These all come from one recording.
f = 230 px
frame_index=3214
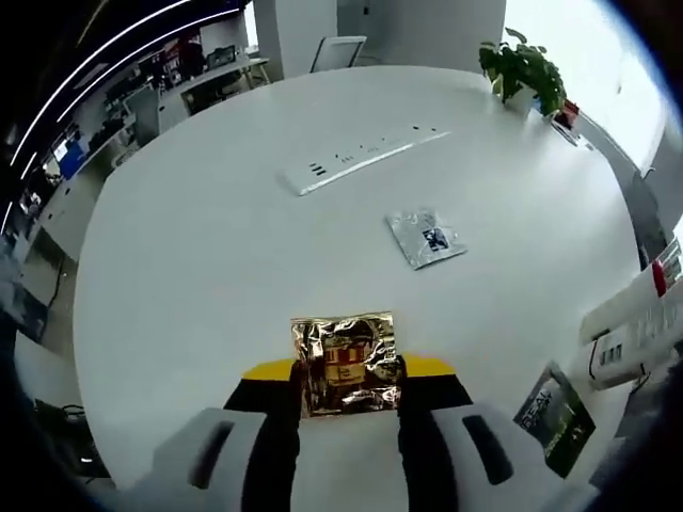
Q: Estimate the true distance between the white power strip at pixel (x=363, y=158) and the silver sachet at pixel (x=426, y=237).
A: roughly 143 mm
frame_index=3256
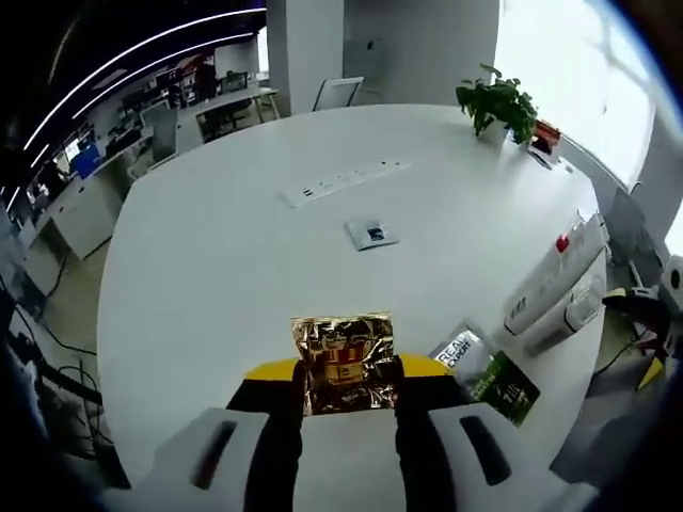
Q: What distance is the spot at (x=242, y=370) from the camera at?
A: roughly 200 mm
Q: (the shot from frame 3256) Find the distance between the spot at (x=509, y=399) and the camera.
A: roughly 165 mm
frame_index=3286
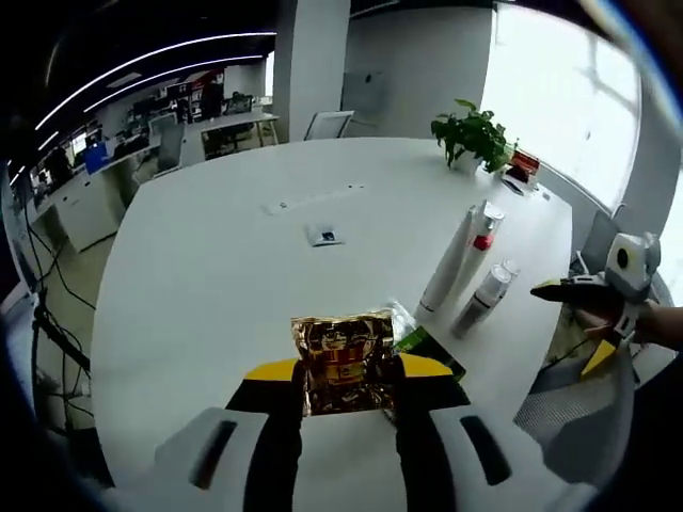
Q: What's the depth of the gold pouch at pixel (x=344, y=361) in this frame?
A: roughly 117 mm
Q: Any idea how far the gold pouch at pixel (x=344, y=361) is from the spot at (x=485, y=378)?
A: roughly 249 mm
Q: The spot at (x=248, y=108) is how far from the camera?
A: roughly 2892 mm
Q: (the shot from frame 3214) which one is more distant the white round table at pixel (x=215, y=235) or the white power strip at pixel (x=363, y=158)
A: the white power strip
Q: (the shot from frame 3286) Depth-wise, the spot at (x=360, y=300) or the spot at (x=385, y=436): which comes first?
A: the spot at (x=385, y=436)
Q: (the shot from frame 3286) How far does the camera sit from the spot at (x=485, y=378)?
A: roughly 233 mm
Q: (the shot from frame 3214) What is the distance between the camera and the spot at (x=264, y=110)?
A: roughly 408 mm
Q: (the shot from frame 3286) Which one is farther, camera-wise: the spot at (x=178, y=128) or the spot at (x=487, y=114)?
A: the spot at (x=178, y=128)
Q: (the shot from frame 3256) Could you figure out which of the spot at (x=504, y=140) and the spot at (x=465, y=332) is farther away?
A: the spot at (x=504, y=140)
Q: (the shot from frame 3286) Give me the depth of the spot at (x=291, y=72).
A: roughly 1915 mm
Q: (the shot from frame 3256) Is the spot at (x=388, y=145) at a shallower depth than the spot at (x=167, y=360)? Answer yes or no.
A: no
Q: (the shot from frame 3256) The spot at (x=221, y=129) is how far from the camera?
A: roughly 2483 mm
